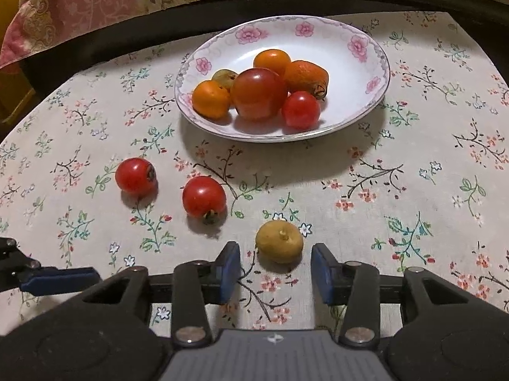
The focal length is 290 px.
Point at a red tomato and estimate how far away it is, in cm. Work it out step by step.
Pixel: (301, 110)
Endpoints: (283, 105), (319, 115)
Apparent size = √((319 - 283)² + (115 - 105)²) = 37 px
Real size ≈ 2.7 cm
Distance from the camera = focal length × real size / apparent size = 290 × 2.7 / 37 = 21.2 cm
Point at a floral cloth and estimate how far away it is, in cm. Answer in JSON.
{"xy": [442, 182], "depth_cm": 18.2}
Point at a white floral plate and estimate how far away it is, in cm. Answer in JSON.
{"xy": [354, 60], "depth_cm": 24.3}
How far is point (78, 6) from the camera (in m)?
0.291
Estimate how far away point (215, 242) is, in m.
0.181
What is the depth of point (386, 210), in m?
0.178
